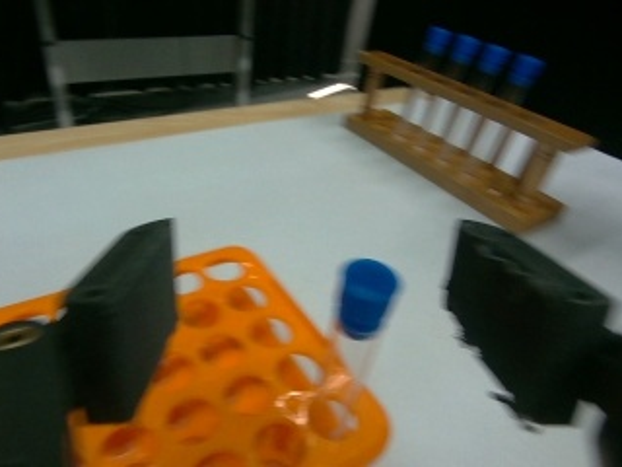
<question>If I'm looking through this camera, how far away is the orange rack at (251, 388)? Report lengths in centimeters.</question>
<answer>16.1 centimeters</answer>
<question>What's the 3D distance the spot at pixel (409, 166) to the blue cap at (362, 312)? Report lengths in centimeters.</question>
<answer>35.5 centimeters</answer>
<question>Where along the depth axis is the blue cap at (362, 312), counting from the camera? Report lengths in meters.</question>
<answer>0.115 meters</answer>
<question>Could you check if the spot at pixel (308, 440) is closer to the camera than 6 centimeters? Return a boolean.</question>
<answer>False</answer>
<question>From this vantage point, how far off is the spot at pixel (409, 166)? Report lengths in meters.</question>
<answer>0.448 meters</answer>
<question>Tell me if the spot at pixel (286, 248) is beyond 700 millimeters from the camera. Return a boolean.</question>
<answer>False</answer>
